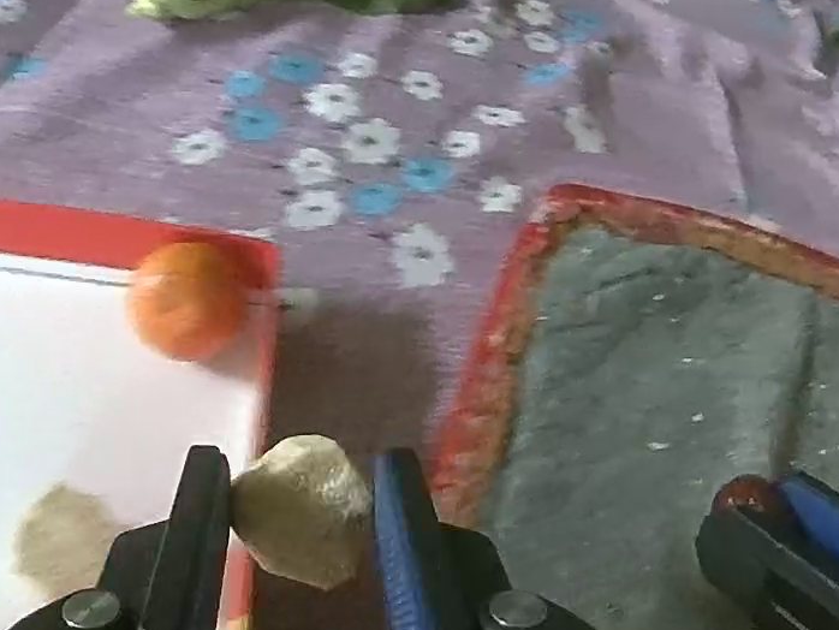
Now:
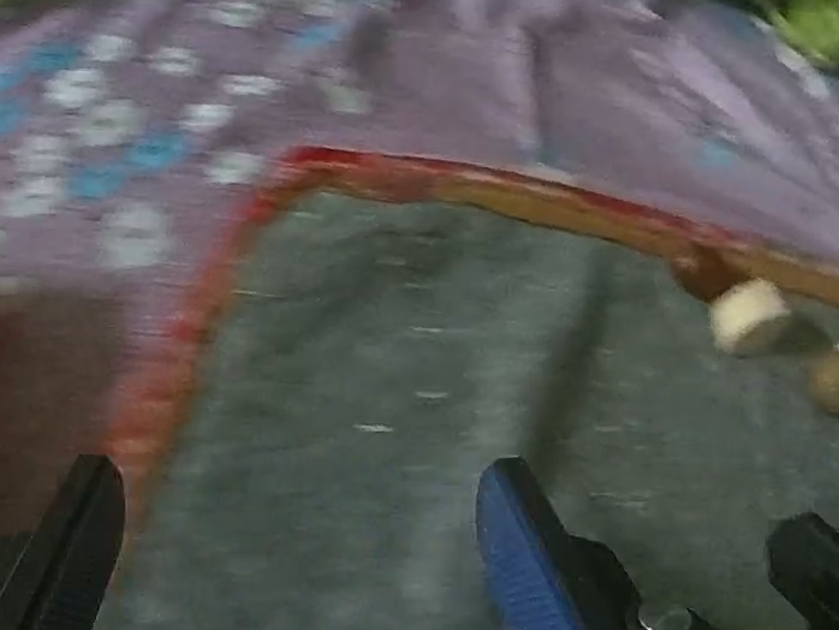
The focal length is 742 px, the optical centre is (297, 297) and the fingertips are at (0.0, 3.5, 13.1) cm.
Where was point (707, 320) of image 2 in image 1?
out of view
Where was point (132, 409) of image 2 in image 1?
[454, 425]
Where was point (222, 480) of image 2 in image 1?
[543, 491]
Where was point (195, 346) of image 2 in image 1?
[503, 367]
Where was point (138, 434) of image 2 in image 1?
[464, 449]
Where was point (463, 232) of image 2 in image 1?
[705, 274]
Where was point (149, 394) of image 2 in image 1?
[468, 411]
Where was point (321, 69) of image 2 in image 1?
[560, 107]
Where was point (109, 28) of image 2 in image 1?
[348, 44]
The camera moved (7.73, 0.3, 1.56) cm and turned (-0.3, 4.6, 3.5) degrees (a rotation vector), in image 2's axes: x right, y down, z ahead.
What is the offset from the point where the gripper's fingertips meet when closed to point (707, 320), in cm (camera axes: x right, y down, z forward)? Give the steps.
Match in image 1: out of view, so can't triangulate
Depth by eye ≈ 23.6 cm
Right of the camera ≈ 14.6 cm
Down from the camera ≈ 0.8 cm
Offset = (right, down, depth) - fingertips = (14.6, 0.8, 23.6) - (0.0, 3.5, 13.1) = (14.6, -2.7, 10.5) cm
Between the fingers? no
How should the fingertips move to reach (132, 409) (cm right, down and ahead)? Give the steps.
Match in image 1: (454, 425)
Lens distortion: small
Corrected for the turn = (454, 425) rotated by (0.3, -4.6, -3.5) degrees = (400, 411)
Disparity in x = 400 - 132 = 268 px
Pixels from centre = 400 - 297 = 103 px
Depth = (focal length * move right - pixels from centre * move ahead) / disparity = (742 * 7.73 - 103 * 1.56) / 268 = (5735.66 - 160.68) / 268 = 5574.98 / 268 = 20.8 cm
Right of the camera = (x - centre x) * depth / focal length = (132 - 297) * 20.8 / 742 = -4.6 cm
Down from the camera = (y - centre y) * depth / focal length = (409 - 297) * 20.8 / 742 = 3.1 cm
Offset = (right, down, depth) - fingertips = (-4.6, 3.1, 20.8) - (0.0, 3.5, 13.1) = (-4.6, -0.4, 7.7) cm
Between the fingers? no
